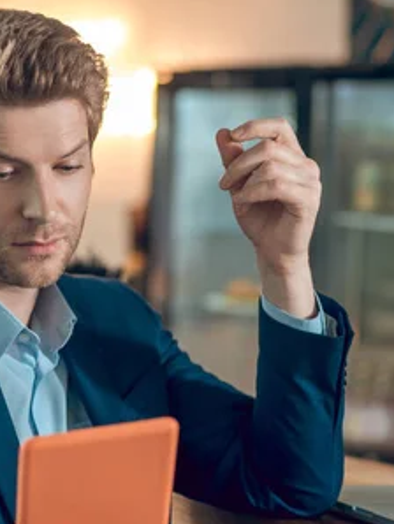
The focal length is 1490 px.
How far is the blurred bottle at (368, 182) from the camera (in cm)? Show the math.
Opposite edges: (367, 159), (365, 212)
True size ≈ 18.7 cm
Size in the image = sqrt((367 - 365)^2 + (212 - 159)^2) = 53 px
Distance from the camera = focal length * true size / size in the image = 1490 * 18.7 / 53 = 525.7 cm
